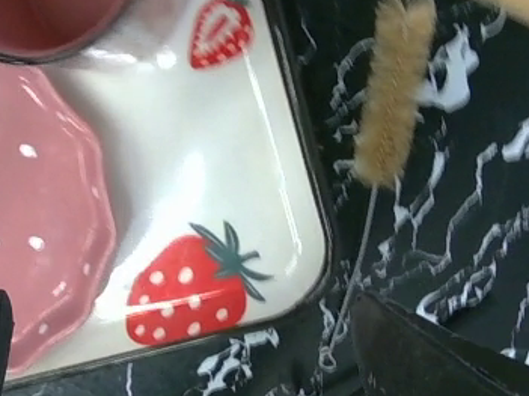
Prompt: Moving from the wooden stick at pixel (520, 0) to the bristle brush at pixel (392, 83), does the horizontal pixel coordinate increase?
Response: No.

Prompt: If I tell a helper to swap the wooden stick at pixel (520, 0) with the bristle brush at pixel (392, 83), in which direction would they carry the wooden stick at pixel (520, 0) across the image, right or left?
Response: Left.

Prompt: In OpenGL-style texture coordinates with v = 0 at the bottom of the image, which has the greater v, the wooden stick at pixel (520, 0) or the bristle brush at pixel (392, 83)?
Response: The wooden stick.

